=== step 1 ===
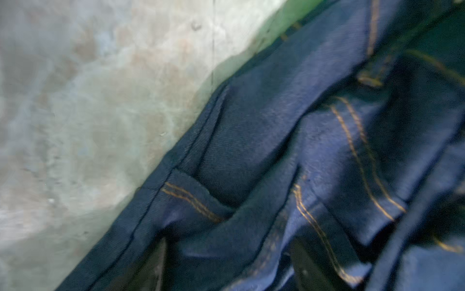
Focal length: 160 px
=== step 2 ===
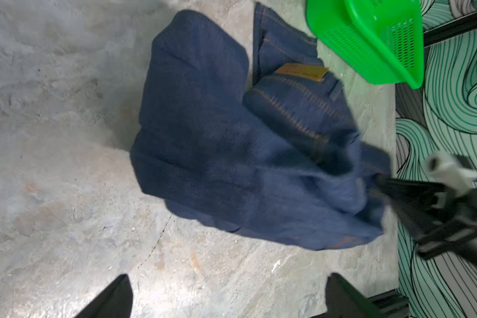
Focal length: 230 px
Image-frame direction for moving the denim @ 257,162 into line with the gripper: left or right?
left

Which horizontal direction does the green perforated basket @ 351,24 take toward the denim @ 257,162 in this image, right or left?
left

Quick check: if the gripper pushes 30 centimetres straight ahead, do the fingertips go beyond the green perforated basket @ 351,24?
no

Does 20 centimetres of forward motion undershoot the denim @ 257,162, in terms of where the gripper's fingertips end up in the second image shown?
no

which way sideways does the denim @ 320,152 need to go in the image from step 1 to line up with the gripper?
left

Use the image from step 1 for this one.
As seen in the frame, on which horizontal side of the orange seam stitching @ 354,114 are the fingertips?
left

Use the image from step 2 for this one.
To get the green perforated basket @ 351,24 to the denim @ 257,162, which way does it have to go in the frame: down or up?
down

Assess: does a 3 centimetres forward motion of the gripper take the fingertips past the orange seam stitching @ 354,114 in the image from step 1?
yes

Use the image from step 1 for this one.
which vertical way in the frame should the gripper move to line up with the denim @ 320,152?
up

